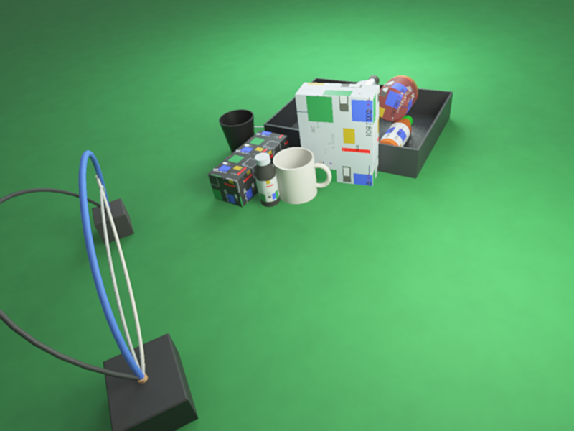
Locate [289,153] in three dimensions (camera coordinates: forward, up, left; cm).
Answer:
(96.0, 14.0, -0.6)

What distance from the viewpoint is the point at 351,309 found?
0.710 m

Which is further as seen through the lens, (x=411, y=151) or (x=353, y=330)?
(x=411, y=151)

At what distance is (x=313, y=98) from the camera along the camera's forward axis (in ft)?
2.864

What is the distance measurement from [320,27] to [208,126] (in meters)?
0.913

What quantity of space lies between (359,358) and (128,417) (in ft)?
1.088

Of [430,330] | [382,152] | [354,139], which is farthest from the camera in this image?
[382,152]

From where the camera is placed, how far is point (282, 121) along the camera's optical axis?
116.6 centimetres

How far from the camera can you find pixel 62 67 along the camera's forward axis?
191.8 cm

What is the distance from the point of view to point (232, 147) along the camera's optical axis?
1113 mm

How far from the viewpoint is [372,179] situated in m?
0.949

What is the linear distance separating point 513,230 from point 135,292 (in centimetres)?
72.4

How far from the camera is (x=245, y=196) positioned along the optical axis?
95.7 centimetres

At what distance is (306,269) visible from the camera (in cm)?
79.4

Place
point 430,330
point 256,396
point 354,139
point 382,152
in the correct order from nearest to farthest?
point 256,396 < point 430,330 < point 354,139 < point 382,152

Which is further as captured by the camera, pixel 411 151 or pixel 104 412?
pixel 411 151

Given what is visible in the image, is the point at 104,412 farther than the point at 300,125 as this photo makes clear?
No

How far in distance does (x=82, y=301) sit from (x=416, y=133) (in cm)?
87.1

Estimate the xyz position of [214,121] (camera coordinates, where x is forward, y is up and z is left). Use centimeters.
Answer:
(130.9, 28.9, 22.2)

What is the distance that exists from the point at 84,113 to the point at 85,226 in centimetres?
107.8

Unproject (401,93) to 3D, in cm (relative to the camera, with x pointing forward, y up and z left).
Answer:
(101.6, 29.3, -27.4)

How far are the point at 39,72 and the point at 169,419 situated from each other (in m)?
1.879

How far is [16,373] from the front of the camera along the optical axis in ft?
2.288
